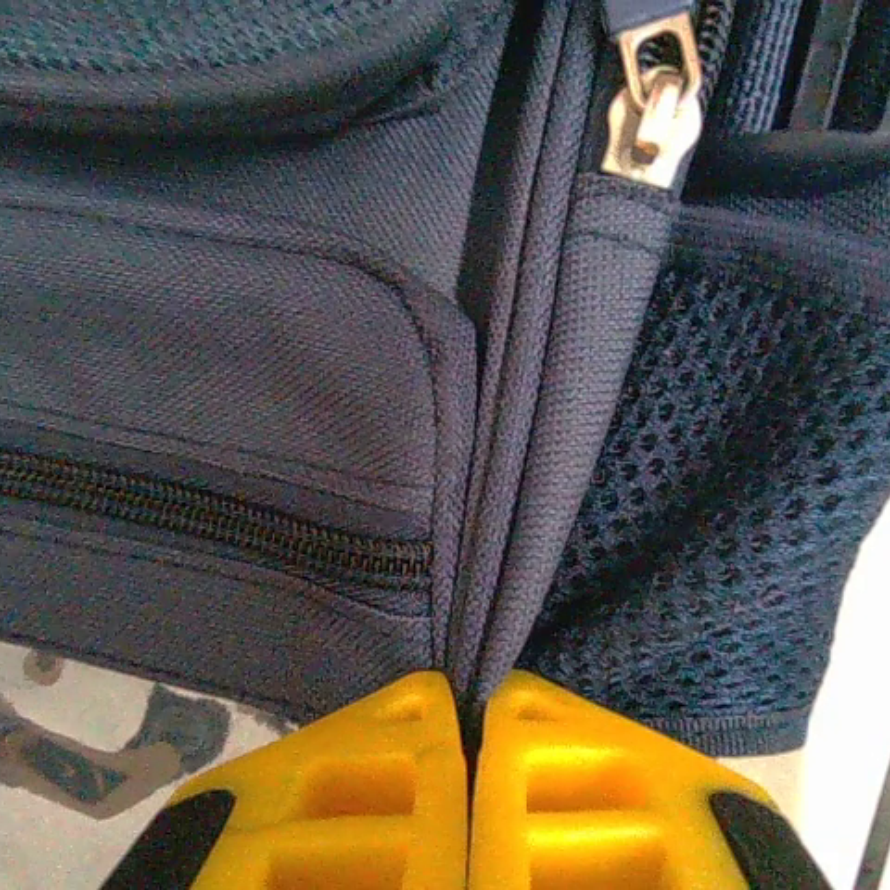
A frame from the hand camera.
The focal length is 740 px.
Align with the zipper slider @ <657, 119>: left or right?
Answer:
right
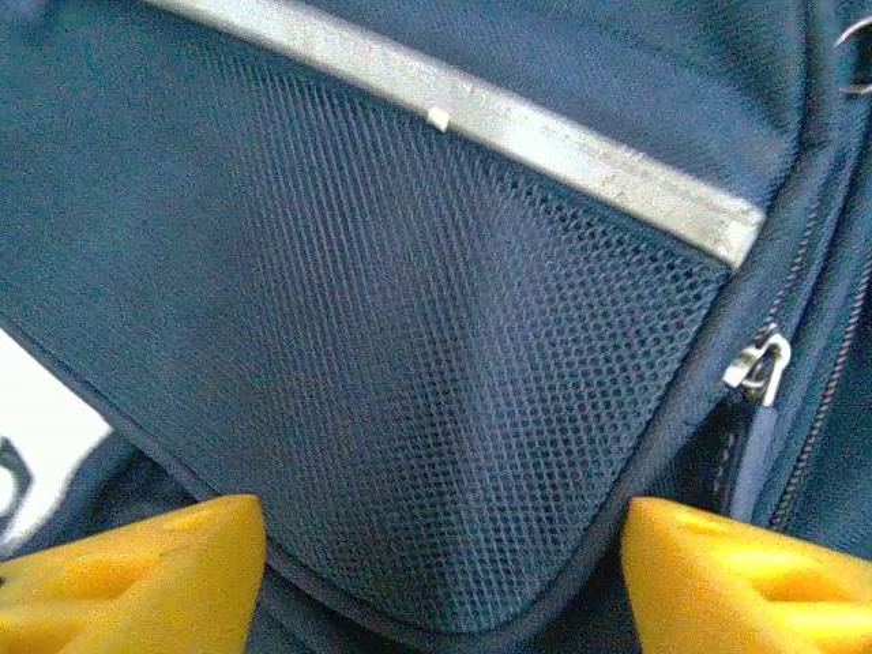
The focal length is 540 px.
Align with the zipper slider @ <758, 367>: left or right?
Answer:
right
